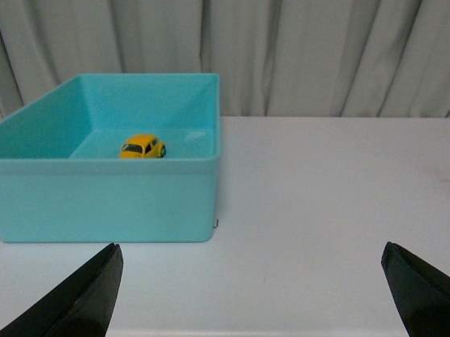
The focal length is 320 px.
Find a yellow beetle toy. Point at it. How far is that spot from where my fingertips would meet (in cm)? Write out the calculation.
Where the fingertips would meet: pixel (247, 246), depth ≈ 10.2 cm
Yellow beetle toy: pixel (143, 147), depth ≈ 48.7 cm
Ahead = object depth - fingertip depth = 48.7 - 10.2 = 38.5 cm
Right of the fingertips ≈ -12.1 cm
Down from the fingertips ≈ -6.8 cm
Distance = √(ahead² + right² + down²) = √(38.5² + (-12.1)² + (-6.8)²) = 40.9 cm
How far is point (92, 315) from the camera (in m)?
0.080
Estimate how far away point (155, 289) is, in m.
0.303
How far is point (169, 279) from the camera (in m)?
0.313
